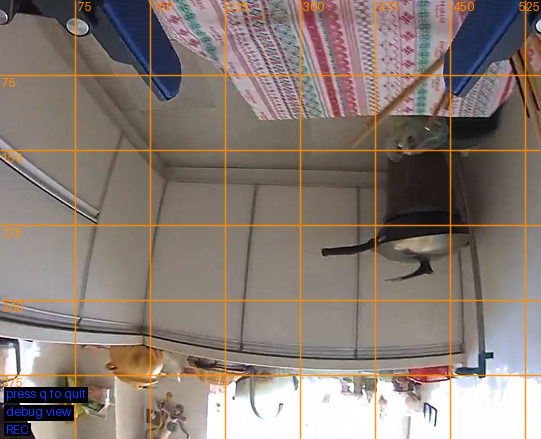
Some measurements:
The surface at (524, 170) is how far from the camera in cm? Roughly 65.4 cm from the viewpoint.
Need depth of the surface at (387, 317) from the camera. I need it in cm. The camera is 106.7 cm from the surface at (387, 317).
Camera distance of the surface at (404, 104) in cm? 49.5 cm or so.
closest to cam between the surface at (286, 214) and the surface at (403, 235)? That's the surface at (403, 235).
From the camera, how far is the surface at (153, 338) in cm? Roughly 114.8 cm from the viewpoint.
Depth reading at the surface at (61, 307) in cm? The surface at (61, 307) sits about 74.6 cm away.
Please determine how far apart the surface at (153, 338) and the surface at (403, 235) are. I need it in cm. Straight line: 96.3 cm.
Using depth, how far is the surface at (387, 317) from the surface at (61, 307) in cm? Close to 103.3 cm.
